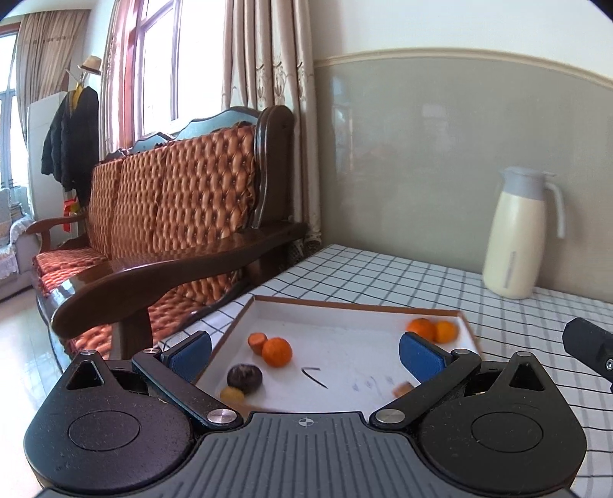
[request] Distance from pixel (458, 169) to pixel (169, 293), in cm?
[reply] 94.7 centimeters
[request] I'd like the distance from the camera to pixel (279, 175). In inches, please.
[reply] 29.4 inches
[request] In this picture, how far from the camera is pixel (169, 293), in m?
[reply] 0.897 meters
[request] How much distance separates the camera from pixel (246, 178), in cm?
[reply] 71.4 centimeters
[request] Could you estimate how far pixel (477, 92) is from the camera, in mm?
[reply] 502 millimeters
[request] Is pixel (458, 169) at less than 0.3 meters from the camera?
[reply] no
